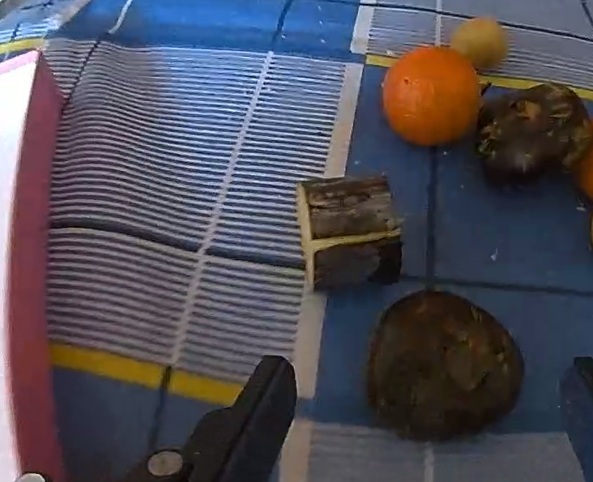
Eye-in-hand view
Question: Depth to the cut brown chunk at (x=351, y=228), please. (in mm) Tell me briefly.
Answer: Close to 136 mm.

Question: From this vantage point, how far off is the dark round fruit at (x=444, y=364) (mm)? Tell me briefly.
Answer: Looks like 123 mm.

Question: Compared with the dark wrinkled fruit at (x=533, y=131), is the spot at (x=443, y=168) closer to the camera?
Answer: no

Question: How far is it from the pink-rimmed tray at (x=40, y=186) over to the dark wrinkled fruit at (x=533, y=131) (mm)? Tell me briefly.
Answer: Estimated: 187 mm.

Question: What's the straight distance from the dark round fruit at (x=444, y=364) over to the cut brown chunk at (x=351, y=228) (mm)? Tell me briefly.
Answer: 45 mm or so.

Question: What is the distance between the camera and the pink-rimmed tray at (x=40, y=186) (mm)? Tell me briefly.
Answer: Close to 177 mm.

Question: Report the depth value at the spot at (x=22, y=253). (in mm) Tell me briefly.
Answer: Its depth is about 149 mm.

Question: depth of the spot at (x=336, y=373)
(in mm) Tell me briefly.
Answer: Around 147 mm.

